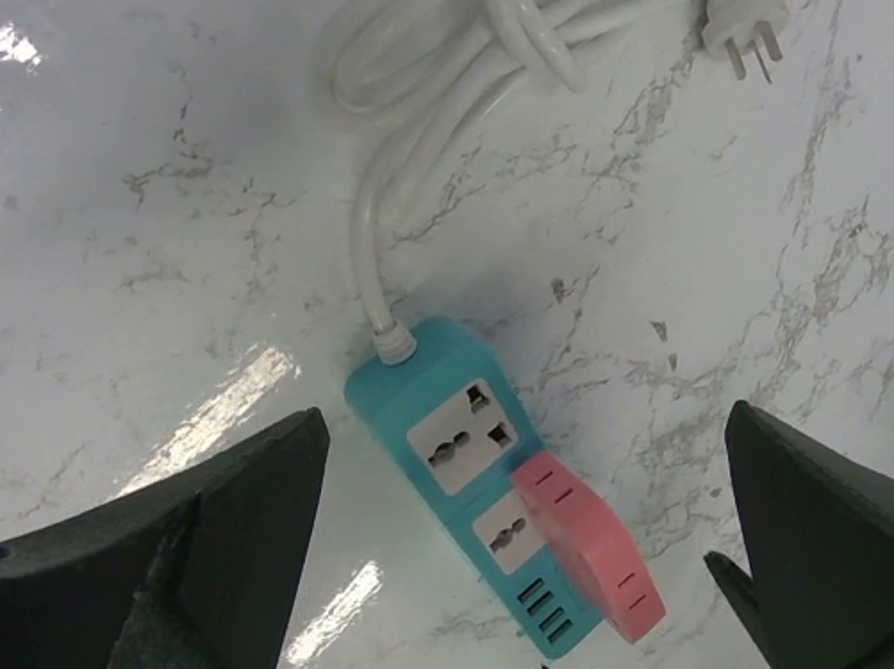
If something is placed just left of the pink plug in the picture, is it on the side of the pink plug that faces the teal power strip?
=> yes
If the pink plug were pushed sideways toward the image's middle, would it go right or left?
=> left
